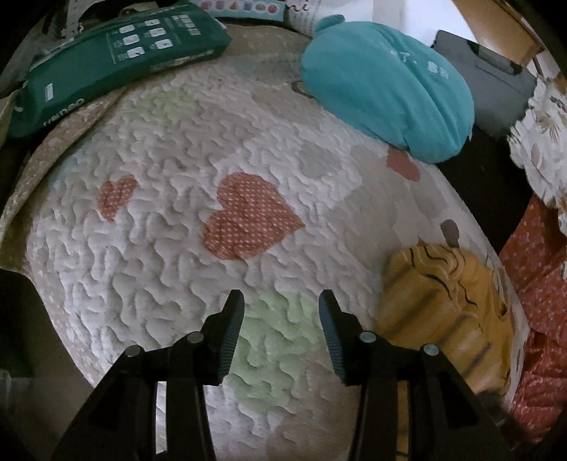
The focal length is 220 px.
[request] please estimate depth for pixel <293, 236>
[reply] 20.1 cm, roughly.
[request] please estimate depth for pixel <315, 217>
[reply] I'd estimate 22.1 cm.
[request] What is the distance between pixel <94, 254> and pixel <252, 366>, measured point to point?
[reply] My estimate is 15.3 cm.
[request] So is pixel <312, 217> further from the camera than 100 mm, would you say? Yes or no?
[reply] yes
